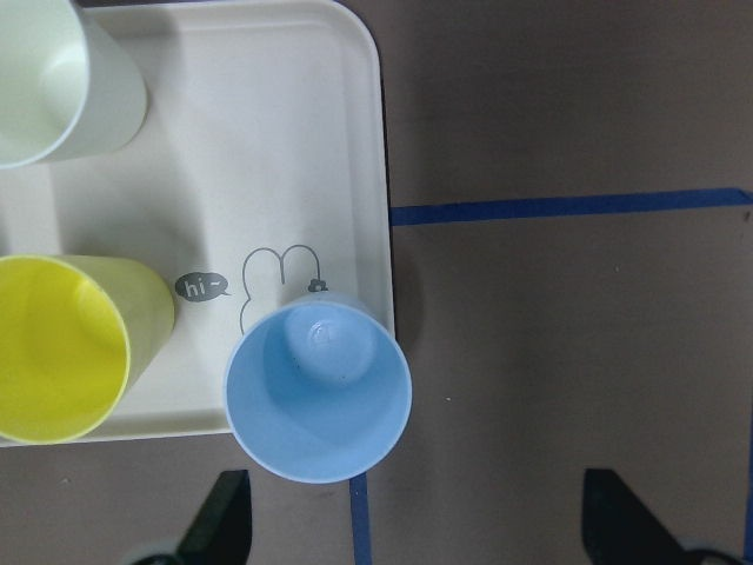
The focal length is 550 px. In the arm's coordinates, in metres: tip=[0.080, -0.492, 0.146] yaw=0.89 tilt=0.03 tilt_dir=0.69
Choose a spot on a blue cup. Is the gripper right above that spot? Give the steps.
Blue cup: pixel (318, 379)
Going straight down, the gripper lands at: (405, 405)
Error right in the image ≈ -0.043 m
Error up in the image ≈ -0.012 m (measured parallel to the ground, though from here the point appears above the landing spot)
Image right, in the arm's axes = (cos(yaw), sin(yaw)) = (cos(0.89), sin(0.89)) = (0.629, 0.777)
Image up, in the arm's axes = (-sin(yaw), cos(yaw)) = (-0.777, 0.629)
Move = error right · image right + error up · image up = -0.043 · (0.629, 0.777) + (-0.012) · (-0.777, 0.629) = (-0.018, -0.041) m
Goal = tip + move = (0.080, -0.492) + (-0.018, -0.041) = (0.062, -0.533) m
Length of the move = √((-0.018)² + (-0.041)²) = 0.045 m
Lined up (within 0.02 m)? 0.045 ≥ 0.02, so no
